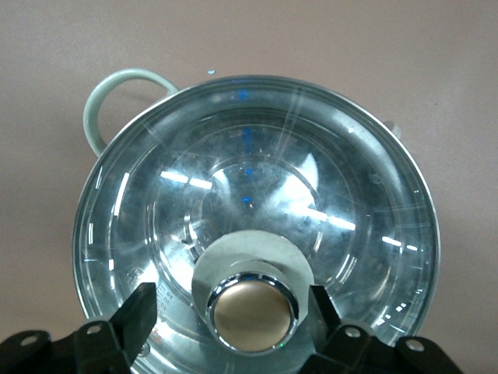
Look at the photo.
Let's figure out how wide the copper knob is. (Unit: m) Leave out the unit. 0.036
